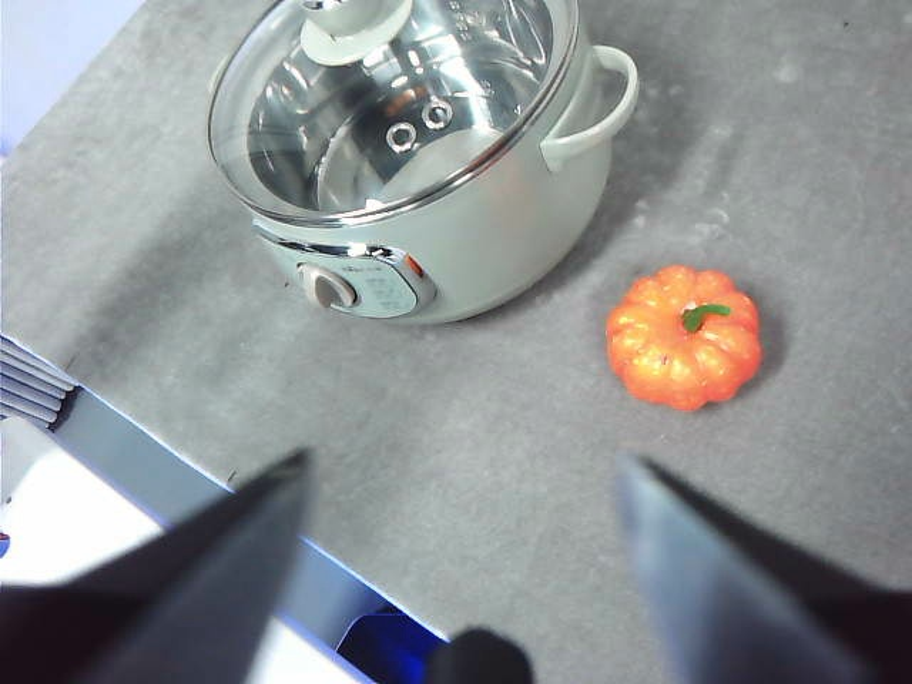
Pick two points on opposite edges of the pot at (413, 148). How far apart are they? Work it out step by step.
Actual size ≈ 25.0 cm
Edges: (215, 161), (610, 161)
Size in the image = 610 - 215 = 395 px
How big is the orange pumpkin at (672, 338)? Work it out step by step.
Actual size ≈ 8.0 cm
Edges: (607, 345), (758, 330)
Size in the image = √((758 - 607)² + (345 - 330)²) = 152 px
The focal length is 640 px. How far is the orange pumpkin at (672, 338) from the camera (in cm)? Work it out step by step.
Depth = focal length × actual size / size in the image = 640 × 8.0 / 152 = 33.7 cm
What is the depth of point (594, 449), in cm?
38.3
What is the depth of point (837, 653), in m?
0.07
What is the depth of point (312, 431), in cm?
45.2
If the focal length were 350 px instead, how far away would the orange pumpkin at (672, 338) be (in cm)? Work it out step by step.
Depth = focal length × actual size / size in the image = 350 × 8.0 / 152 = 18.4 cm
